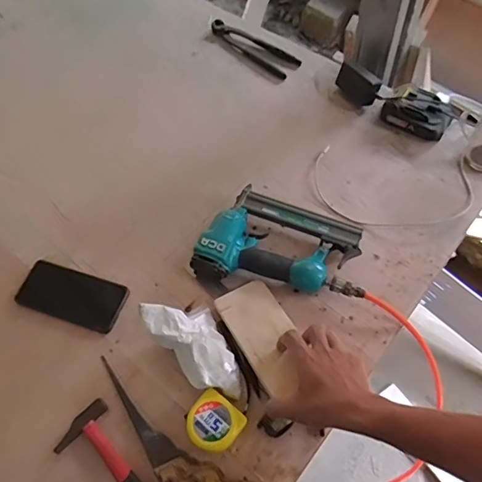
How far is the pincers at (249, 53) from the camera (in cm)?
99.9
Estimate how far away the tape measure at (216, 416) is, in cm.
59.3
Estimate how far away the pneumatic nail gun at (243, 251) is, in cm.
71.6
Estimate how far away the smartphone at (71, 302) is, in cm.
71.6
